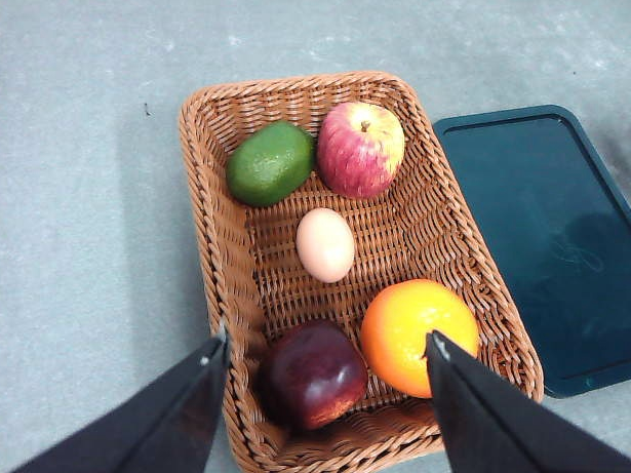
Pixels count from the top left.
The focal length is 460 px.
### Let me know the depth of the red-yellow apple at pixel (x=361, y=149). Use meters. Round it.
That's 0.35 meters.

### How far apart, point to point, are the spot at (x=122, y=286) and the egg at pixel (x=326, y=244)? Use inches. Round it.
6 inches

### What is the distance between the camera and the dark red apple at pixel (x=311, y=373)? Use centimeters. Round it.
Roughly 28 centimeters from the viewpoint.

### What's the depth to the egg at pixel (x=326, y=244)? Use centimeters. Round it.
Roughly 34 centimeters from the viewpoint.

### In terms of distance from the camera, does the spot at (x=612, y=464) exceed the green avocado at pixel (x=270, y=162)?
no

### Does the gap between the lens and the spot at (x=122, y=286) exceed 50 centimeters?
no

